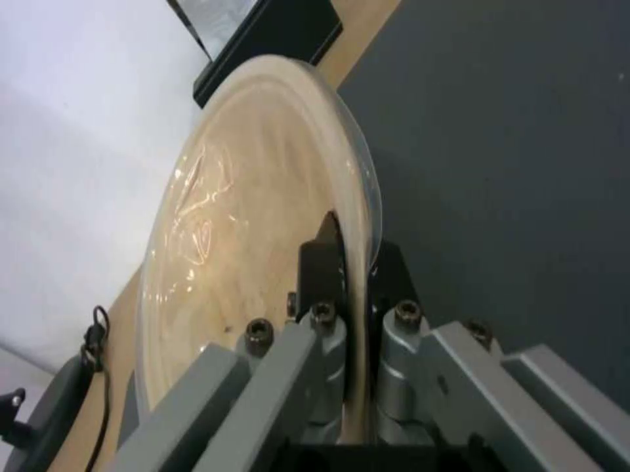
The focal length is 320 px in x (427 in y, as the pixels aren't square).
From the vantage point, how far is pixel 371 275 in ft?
0.377

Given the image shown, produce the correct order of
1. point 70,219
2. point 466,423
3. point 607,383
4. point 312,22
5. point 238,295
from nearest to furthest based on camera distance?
point 466,423 < point 607,383 < point 238,295 < point 312,22 < point 70,219

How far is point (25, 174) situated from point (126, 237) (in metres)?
0.159

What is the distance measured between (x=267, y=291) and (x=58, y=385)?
0.468 meters

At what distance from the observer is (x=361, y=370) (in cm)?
11.0

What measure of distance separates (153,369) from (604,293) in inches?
8.82

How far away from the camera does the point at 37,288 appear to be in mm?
555

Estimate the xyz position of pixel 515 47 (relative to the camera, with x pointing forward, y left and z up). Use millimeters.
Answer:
(191, -121, 85)

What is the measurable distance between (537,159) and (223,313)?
18.0cm

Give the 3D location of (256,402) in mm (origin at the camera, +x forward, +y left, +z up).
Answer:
(69, 13, -27)

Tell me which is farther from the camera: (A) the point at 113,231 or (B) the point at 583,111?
(A) the point at 113,231

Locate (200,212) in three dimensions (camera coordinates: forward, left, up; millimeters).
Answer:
(215, 77, 11)

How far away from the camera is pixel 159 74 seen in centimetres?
51.8

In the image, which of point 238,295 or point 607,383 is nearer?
point 607,383

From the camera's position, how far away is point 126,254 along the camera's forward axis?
583 mm

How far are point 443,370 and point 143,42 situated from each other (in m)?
0.575

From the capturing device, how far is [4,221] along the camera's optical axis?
51.1 centimetres

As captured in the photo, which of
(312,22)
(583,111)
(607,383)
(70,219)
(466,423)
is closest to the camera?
(466,423)

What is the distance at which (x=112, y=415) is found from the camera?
0.337 m

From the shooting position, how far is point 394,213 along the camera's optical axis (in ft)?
0.636

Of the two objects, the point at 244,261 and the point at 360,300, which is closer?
the point at 360,300

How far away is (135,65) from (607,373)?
602 mm

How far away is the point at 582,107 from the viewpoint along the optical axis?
0.144m
